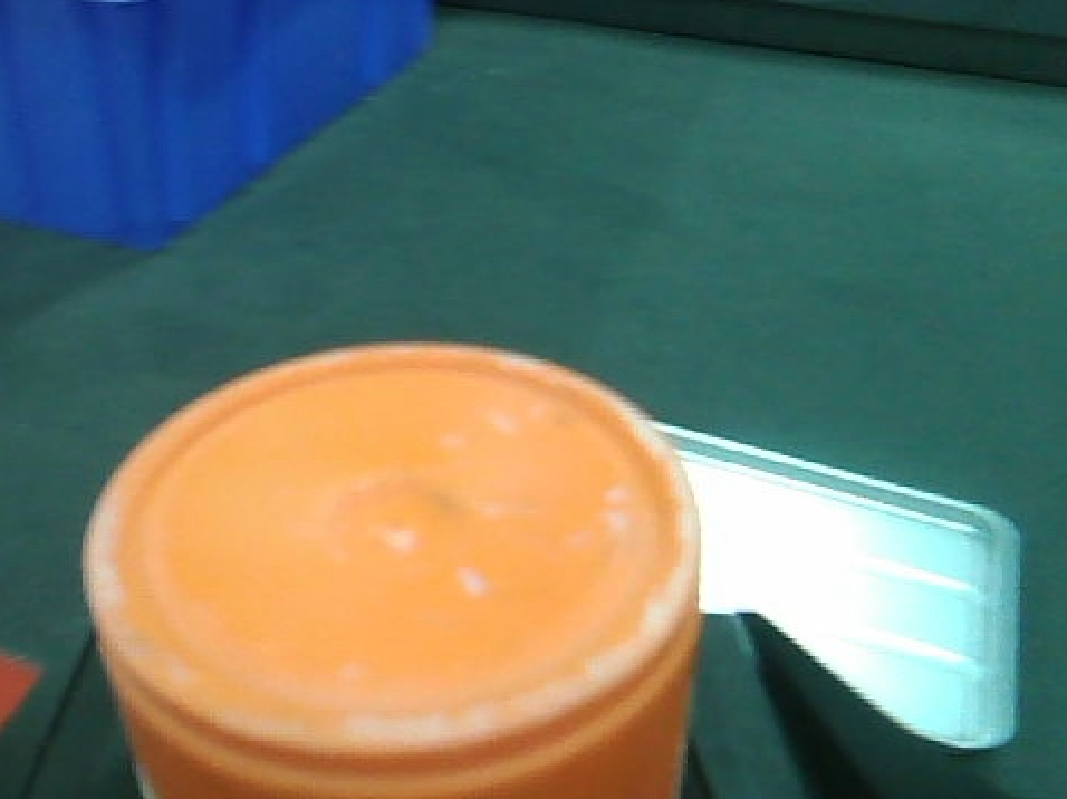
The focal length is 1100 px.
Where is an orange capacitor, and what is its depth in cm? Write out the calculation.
Pixel: (396, 626)
Endpoints: (101, 651), (697, 651)
Apparent span = 697 - 101 = 596 px
Actual span ≈ 4.0 cm
Depth = focal length × actual span / apparent span = 1100 × 4.0 / 596 = 7.4 cm
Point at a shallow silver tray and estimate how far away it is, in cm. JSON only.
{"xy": [849, 581], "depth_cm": 45.1}
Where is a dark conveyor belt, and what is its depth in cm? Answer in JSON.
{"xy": [628, 244], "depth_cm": 70.4}
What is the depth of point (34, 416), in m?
0.549
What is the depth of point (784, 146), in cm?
82.7
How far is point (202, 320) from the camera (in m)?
0.625
